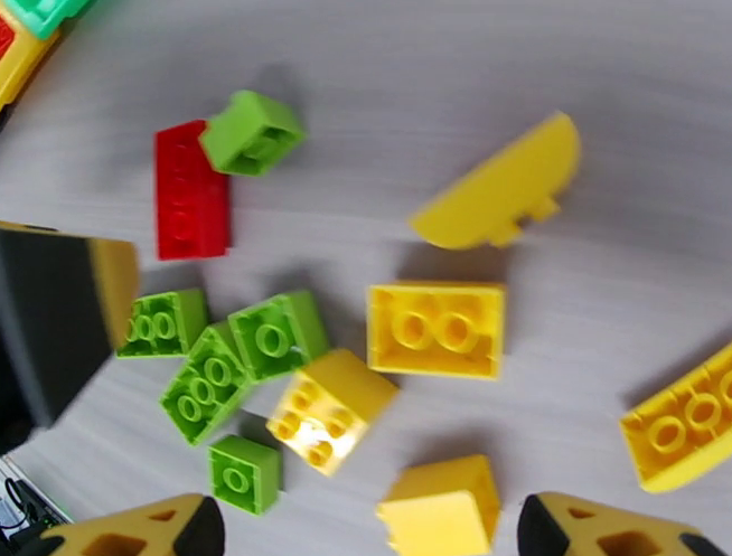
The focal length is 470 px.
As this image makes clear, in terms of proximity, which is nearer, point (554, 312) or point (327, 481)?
point (554, 312)

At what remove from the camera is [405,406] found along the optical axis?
196mm

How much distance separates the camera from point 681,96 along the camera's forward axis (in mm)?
139

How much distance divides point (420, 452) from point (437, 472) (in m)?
0.016

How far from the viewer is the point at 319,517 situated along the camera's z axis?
0.220 meters

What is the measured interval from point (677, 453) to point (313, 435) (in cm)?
13.5

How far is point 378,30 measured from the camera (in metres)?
0.184

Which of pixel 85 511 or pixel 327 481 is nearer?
pixel 327 481

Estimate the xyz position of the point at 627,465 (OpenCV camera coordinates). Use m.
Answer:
(0.107, 0.077, 0.160)

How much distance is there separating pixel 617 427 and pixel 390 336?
10.0 cm

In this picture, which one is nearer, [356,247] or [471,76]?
[471,76]

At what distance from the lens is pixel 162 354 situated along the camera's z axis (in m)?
0.221

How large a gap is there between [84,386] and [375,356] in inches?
4.06

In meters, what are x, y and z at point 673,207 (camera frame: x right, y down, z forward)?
(0.114, -0.027, 0.146)

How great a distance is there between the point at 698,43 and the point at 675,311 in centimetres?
11.0

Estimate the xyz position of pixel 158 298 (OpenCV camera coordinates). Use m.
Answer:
(-0.103, 0.009, 0.217)

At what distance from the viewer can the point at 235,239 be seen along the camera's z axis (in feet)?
0.730

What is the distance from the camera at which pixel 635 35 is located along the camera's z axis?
14.3 centimetres

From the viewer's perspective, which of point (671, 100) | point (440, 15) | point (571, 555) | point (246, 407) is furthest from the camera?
point (246, 407)

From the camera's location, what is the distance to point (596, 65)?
15.2 centimetres

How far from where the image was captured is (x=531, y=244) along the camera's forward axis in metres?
0.170

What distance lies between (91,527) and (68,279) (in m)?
0.069

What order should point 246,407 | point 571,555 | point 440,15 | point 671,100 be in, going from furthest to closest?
point 246,407 > point 440,15 > point 671,100 > point 571,555
